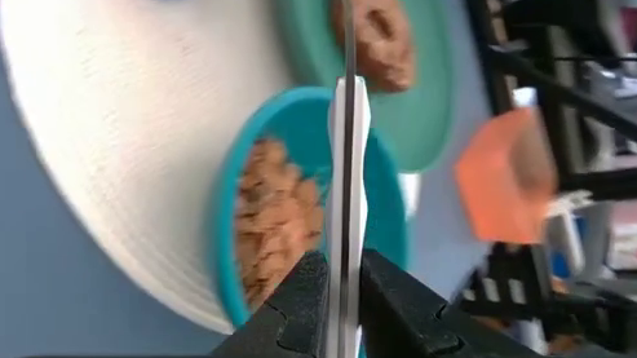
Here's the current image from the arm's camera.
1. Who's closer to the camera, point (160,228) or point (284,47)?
Point (160,228).
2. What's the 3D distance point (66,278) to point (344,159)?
153 mm.
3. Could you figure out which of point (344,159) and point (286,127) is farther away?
Point (286,127).
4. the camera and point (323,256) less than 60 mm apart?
Nope.
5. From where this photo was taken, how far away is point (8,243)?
165 mm.
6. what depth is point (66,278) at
179 mm.
